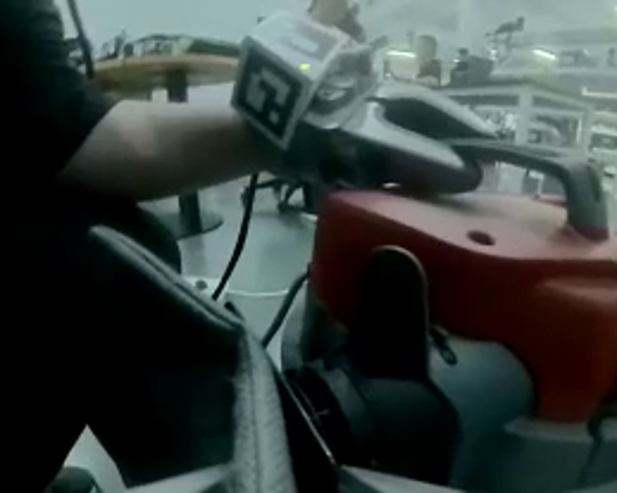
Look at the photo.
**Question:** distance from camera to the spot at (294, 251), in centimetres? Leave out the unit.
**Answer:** 137.6

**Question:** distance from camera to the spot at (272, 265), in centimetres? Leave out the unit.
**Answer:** 124.8

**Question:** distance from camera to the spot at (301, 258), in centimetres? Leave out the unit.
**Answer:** 131.2

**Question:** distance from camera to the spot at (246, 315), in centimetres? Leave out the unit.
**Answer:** 91.9

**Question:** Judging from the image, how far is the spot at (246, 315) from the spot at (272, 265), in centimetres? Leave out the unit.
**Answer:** 35.0

